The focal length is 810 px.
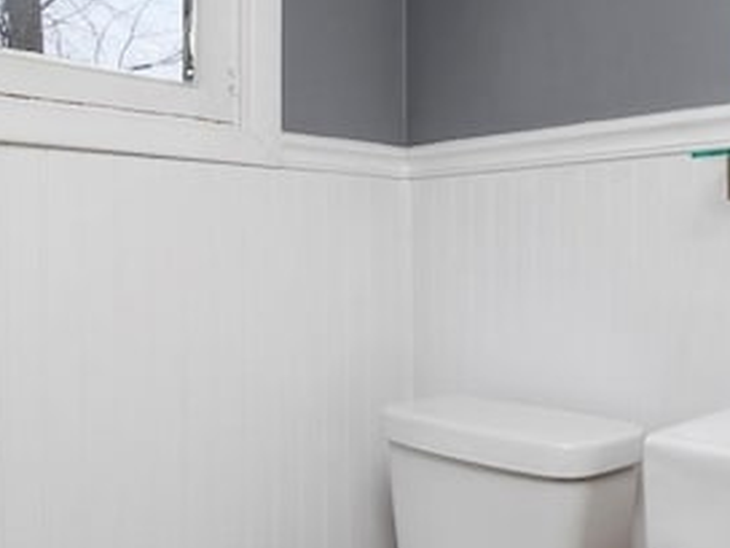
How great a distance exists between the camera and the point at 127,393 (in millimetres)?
1370

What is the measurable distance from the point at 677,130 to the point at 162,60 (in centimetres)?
86

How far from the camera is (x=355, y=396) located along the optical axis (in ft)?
5.34

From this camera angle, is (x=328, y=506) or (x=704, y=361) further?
(x=328, y=506)

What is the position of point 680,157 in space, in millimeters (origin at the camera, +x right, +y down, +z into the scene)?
(499, -185, 1209)

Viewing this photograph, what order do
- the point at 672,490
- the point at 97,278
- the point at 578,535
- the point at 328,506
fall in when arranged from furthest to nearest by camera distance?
the point at 328,506, the point at 97,278, the point at 578,535, the point at 672,490

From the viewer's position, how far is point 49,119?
4.22ft

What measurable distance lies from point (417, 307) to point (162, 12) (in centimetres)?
73

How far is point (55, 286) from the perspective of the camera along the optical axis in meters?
1.30

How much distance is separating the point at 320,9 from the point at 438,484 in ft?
3.00

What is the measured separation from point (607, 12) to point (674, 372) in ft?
2.00

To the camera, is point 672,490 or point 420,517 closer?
point 672,490

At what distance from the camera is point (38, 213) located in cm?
129

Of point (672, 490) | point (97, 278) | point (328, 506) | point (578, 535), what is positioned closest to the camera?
point (672, 490)

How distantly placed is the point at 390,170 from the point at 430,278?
0.24 meters

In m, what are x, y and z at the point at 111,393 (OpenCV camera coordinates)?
(-0.39, 0.19, 1.36)

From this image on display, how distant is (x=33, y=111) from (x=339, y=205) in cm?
55

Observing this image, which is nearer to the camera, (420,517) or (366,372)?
(420,517)

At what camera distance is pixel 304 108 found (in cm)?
156

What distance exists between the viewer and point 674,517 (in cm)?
84

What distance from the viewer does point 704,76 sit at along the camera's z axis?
1175mm

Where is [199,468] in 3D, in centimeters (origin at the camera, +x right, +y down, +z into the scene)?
(-27, 33, 144)

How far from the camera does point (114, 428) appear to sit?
1.36 m
